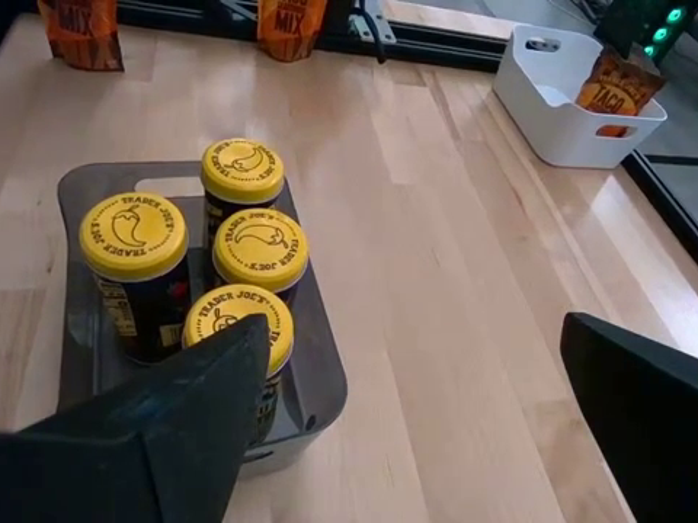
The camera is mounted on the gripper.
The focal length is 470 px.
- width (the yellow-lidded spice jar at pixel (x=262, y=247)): 5.0 centimeters
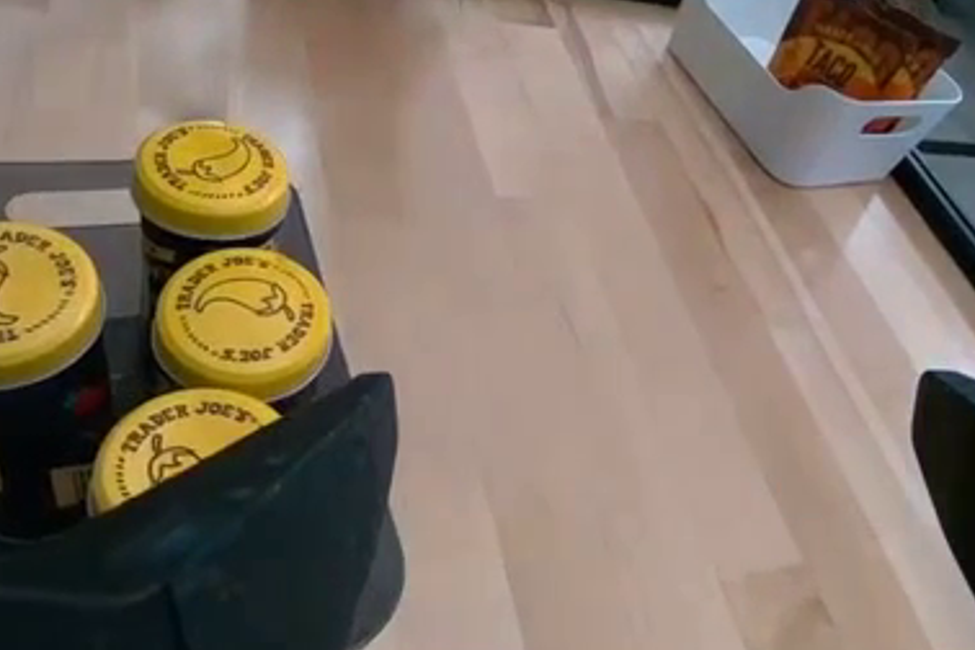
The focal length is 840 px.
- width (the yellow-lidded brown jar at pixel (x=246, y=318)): 4.8 centimeters
